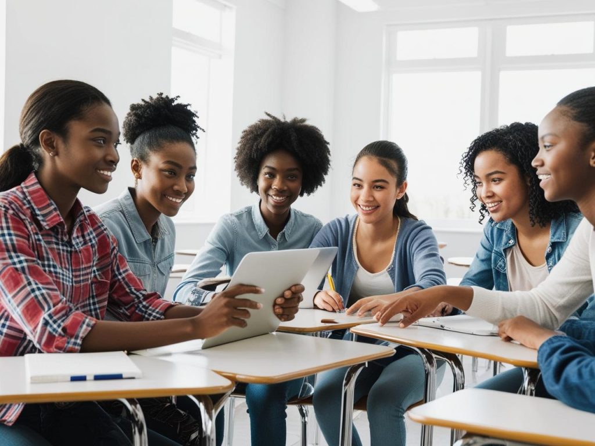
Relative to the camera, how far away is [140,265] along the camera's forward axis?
7.63ft

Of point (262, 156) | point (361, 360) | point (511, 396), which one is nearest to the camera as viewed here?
point (511, 396)

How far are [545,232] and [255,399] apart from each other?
1121mm

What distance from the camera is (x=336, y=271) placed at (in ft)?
8.97

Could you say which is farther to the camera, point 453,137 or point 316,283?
point 453,137

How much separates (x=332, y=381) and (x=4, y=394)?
120 cm

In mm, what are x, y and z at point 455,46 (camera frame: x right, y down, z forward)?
(1846, -2064, 8086)

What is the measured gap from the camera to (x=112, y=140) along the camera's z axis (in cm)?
177

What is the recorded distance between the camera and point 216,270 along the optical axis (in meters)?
2.68

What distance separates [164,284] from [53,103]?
964 millimetres

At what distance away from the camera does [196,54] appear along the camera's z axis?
7.08m

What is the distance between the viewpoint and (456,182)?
8164 millimetres

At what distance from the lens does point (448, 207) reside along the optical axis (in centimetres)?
815

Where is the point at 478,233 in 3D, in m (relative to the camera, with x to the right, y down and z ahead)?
(2.00, 0.12, 7.64)

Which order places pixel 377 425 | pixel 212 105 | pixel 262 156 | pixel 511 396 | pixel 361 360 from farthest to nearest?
pixel 212 105
pixel 262 156
pixel 377 425
pixel 361 360
pixel 511 396

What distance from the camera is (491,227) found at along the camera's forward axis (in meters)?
2.47

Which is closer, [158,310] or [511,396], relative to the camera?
[511,396]

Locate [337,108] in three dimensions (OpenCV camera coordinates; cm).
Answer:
(49, -140, 848)

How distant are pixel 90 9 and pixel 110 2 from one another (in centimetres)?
25

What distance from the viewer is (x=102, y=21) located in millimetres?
5199

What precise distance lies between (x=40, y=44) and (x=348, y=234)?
298 centimetres

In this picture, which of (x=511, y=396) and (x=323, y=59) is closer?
(x=511, y=396)

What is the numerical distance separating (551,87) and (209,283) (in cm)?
639
